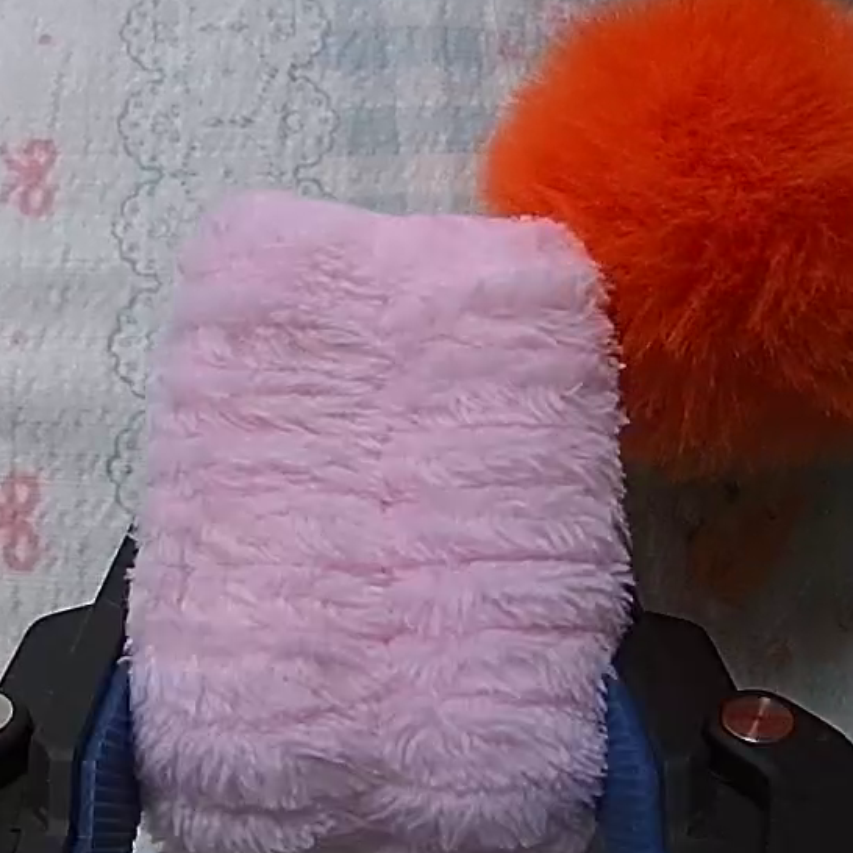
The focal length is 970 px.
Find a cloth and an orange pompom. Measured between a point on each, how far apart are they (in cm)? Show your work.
Cloth: pixel (383, 560), depth ~ 8.7 cm
Orange pompom: pixel (774, 185), depth ~ 10.4 cm
Gap across the image ~ 5.8 cm
Depth gap = 10.4 - 8.7 = 1.7 cm
Straight-line distance = sqrt(gap across the image**2 + depth gap**2) = sqrt(5.8**2 + 1.7**2) = 6.0 cm
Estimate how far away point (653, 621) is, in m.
0.092
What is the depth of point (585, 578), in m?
0.087
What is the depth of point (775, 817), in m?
0.062
